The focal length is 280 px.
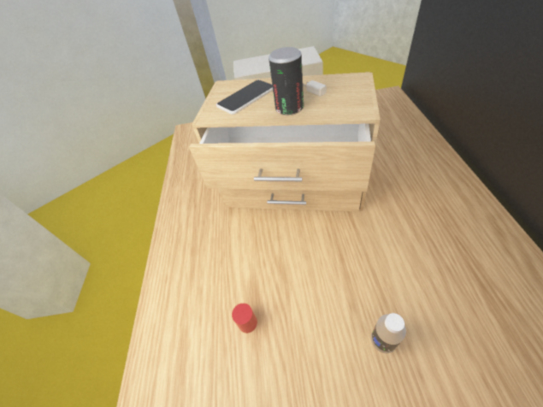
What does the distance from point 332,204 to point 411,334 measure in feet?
1.172

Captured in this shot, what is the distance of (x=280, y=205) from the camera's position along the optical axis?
0.817 m

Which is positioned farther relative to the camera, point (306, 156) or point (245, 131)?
point (245, 131)

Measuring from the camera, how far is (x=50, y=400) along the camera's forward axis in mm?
1354

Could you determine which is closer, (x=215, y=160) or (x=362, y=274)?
(x=215, y=160)

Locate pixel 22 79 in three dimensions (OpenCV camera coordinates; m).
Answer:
(-1.627, -0.809, 1.824)

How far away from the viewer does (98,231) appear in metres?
2.028

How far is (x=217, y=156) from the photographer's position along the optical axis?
626 millimetres

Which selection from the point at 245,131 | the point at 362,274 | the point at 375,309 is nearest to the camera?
the point at 375,309

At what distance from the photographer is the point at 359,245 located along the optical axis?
728 mm

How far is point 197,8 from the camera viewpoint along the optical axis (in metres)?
1.679

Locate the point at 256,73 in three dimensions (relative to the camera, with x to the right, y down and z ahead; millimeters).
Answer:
(-89, -753, 1617)

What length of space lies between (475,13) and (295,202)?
27.93 inches

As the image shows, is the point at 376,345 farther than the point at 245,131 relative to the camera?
No

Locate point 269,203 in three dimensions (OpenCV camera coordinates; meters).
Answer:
(-0.005, -0.002, 0.759)

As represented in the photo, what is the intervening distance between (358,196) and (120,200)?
2.047 meters

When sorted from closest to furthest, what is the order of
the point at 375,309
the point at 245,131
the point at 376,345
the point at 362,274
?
the point at 376,345 < the point at 375,309 < the point at 362,274 < the point at 245,131

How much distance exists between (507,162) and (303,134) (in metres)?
0.541

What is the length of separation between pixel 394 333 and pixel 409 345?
115 millimetres

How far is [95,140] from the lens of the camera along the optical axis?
7.550 ft

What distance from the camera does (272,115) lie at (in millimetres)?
633

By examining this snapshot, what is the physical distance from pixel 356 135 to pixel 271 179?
1.046ft

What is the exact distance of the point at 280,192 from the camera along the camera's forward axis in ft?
2.538
